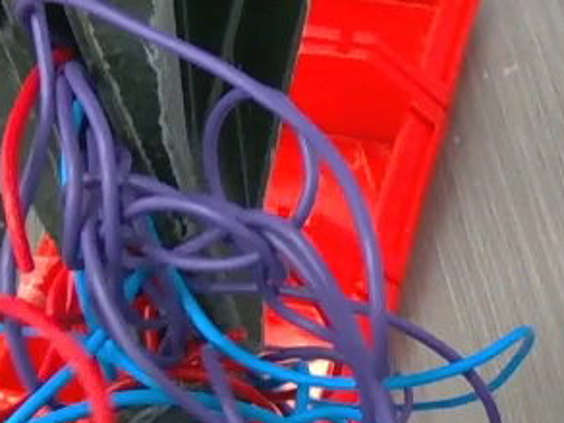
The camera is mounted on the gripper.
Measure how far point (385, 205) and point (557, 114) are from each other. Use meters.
They're about 0.148 meters apart.
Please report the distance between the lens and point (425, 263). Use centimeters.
Around 50.0 centimeters.
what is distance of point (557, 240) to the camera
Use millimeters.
I'd estimate 484 millimeters.
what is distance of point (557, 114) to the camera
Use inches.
It's about 20.9 inches away.
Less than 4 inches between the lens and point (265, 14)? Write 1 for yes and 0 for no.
0
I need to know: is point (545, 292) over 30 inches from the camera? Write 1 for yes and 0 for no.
0
